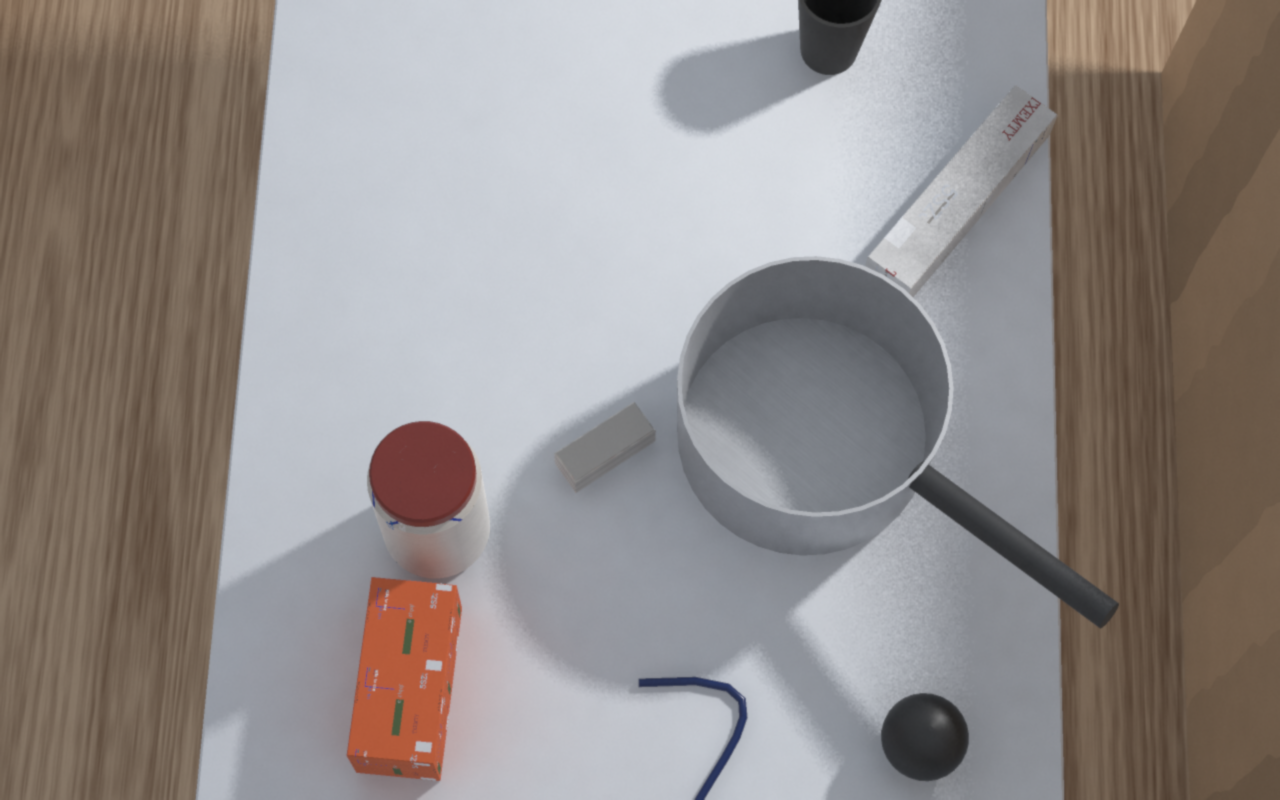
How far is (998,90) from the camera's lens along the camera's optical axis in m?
1.899

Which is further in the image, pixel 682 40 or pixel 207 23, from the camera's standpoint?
pixel 207 23

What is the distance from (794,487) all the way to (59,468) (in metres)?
1.094

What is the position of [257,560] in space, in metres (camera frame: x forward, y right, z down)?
(1.762, -0.288, 0.121)

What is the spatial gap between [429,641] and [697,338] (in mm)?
298

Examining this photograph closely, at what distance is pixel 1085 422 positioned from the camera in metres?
2.603

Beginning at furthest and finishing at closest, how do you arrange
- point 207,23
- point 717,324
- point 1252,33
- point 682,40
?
point 207,23
point 1252,33
point 682,40
point 717,324

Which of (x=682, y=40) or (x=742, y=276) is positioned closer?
(x=742, y=276)

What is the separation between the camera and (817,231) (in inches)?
73.07

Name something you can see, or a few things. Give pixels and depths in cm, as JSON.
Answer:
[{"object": "box", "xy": [963, 191], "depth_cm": 182.5}, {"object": "block", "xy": [605, 447], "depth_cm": 176.5}]

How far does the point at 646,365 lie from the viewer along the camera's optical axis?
1.817 m

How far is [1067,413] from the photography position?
260.7cm

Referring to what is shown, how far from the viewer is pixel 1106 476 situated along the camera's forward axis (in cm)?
258.3

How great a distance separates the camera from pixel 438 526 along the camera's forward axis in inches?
64.48

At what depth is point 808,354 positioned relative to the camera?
1.818 meters

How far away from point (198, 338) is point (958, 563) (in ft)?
3.757

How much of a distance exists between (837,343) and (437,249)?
0.324 meters

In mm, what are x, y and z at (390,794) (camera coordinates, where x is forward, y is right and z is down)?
(1706, -182, 288)
